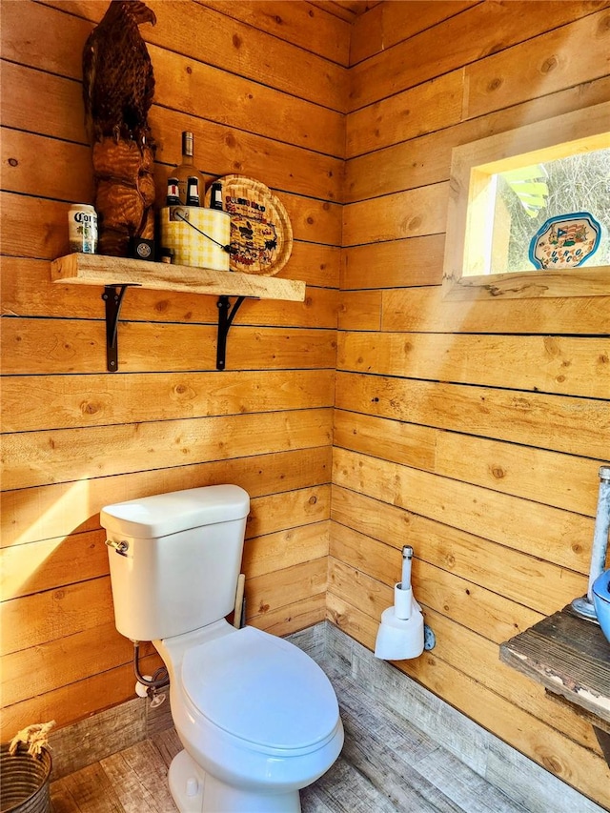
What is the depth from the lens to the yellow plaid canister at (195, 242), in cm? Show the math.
Edge pixels: (160, 238), (230, 238)
Actual size across the line of sight ≈ 17.5 cm
Apparent size = 230 - 160 = 70 px
Focal length ≈ 530 px
Depth = focal length × actual size / apparent size = 530 × 17.5 / 70 = 132.5 cm
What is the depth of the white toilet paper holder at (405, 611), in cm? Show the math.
Edge pixels: (411, 547), (384, 661)
Actual size across the line of sight ≈ 35.6 cm
Apparent size = √((411 - 384)² + (661 - 547)²) = 117 px
Depth = focal length × actual size / apparent size = 530 × 35.6 / 117 = 161.3 cm
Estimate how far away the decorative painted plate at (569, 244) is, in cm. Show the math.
Edge pixels: (530, 241), (600, 241)
Actual size across the line of sight ≈ 17.4 cm
Apparent size = 600 - 530 = 70 px
Depth = focal length × actual size / apparent size = 530 × 17.4 / 70 = 131.7 cm
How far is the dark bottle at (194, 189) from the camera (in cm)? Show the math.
Edge pixels: (193, 176), (193, 206)
Actual size across the line of sight ≈ 7.5 cm
Apparent size = 206 - 176 = 30 px
Depth = focal length × actual size / apparent size = 530 × 7.5 / 30 = 132.5 cm
